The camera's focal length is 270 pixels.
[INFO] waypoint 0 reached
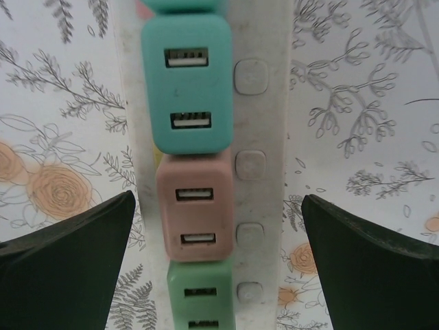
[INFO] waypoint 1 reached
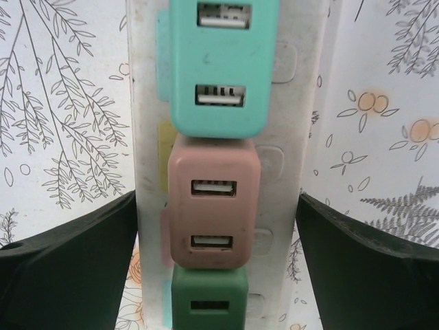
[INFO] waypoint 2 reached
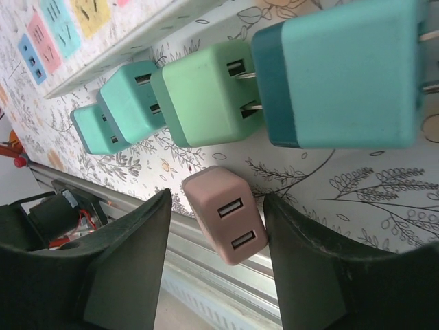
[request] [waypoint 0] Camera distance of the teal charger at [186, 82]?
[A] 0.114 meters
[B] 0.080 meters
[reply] [B]
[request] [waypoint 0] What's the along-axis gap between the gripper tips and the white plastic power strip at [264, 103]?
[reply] 0.021 meters
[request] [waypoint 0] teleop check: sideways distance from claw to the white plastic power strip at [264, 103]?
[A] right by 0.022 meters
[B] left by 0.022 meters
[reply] [A]
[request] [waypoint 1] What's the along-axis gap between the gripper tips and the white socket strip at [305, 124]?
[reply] 0.006 meters
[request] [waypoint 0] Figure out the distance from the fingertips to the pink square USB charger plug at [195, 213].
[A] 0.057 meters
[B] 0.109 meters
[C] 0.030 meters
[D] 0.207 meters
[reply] [A]
